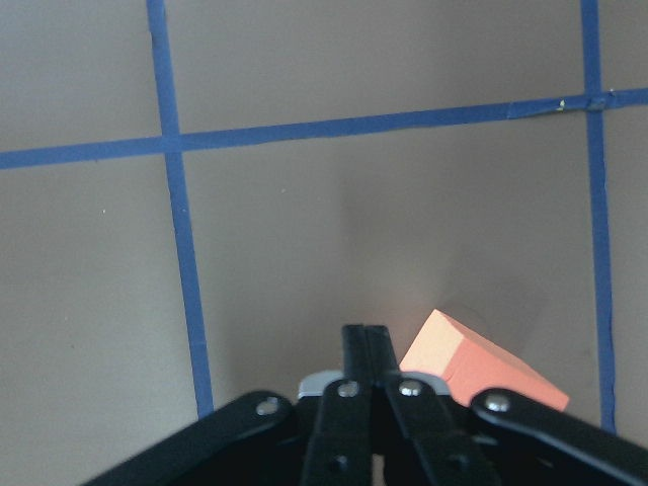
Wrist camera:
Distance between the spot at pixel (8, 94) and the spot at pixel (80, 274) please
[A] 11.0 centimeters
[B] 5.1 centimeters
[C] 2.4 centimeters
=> A
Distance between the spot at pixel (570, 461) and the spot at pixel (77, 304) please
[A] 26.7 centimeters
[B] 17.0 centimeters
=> A
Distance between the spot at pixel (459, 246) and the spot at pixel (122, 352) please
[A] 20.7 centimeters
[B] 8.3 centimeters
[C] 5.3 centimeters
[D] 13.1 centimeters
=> A
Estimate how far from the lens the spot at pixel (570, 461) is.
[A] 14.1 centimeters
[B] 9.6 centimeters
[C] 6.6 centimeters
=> B
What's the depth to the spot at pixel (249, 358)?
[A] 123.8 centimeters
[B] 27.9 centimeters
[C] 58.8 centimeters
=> B
